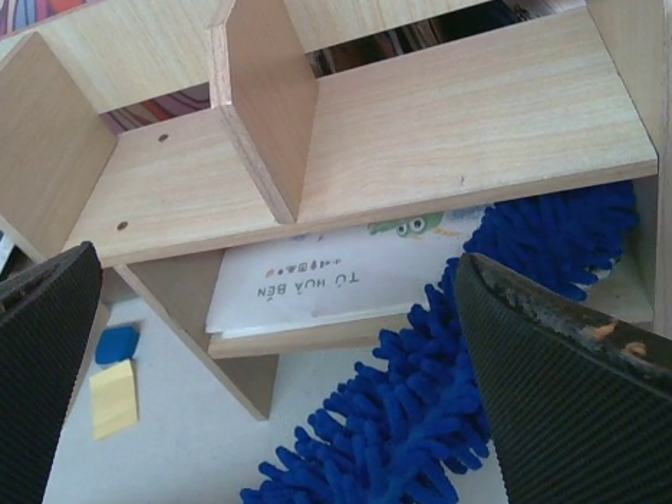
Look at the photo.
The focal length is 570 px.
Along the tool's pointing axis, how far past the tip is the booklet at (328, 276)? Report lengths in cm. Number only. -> 15.0
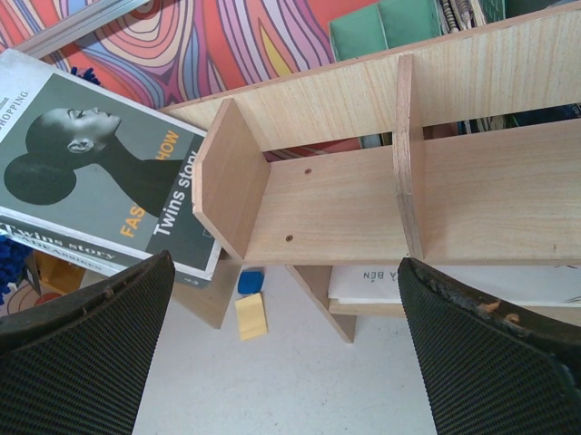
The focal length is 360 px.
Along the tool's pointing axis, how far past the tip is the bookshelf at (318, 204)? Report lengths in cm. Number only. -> 18.4
